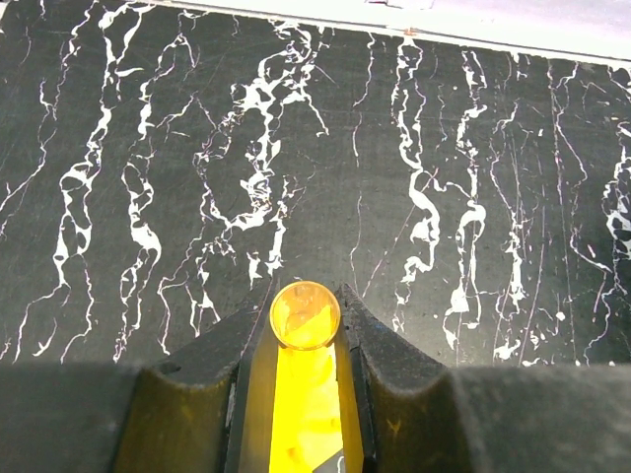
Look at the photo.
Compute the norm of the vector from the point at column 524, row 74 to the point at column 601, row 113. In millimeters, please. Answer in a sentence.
The real-world distance between the point at column 524, row 74 and the point at column 601, row 113 is approximately 80 millimeters.
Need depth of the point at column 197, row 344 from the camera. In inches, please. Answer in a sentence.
Along the camera's viewing axis, the point at column 197, row 344 is 3.6 inches out.
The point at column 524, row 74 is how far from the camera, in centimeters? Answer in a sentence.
The z-distance from the camera to the point at column 524, row 74 is 40.6 centimeters.
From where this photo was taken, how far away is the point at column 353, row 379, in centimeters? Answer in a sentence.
In this image, the depth of the point at column 353, row 379 is roughly 8.5 centimeters.
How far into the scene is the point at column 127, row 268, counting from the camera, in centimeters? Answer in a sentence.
The camera is separated from the point at column 127, row 268 by 31.6 centimeters.
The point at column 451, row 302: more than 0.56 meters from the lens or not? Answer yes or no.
No.
